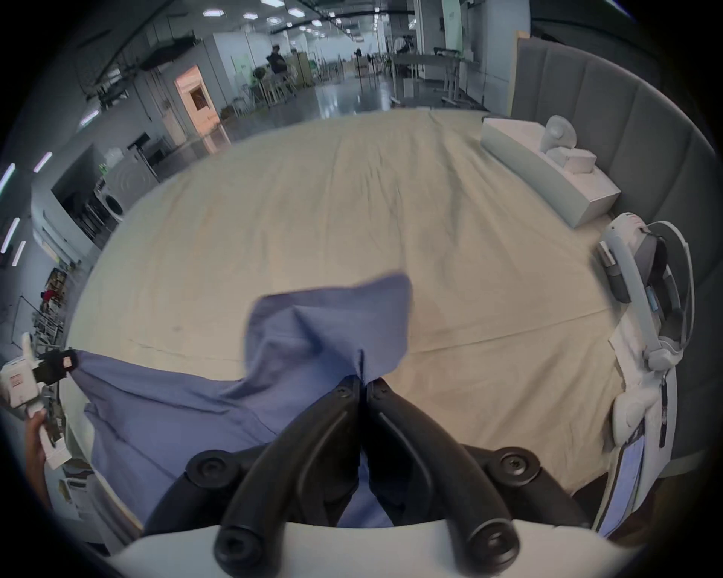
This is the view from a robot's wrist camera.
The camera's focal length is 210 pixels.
(1) Give the depth of the point at 534,225 relative to the camera. I need it in mm.
Solution: 237
(2) If I'm looking through this camera, how far away is the point at 297,214 (mm)?
Solution: 299
(3) Of the point at 203,430 and the point at 363,204, which is a longer way from the camera?
Solution: point at 363,204
(4) distance camera the point at 348,220
I need it in mm.
Solution: 276
(5) Q: distance between the point at 363,204 and the point at 348,220 (mm)?
Solution: 38
(6) Which is more close to camera, the point at 264,196 or the point at 231,142?
Solution: point at 264,196
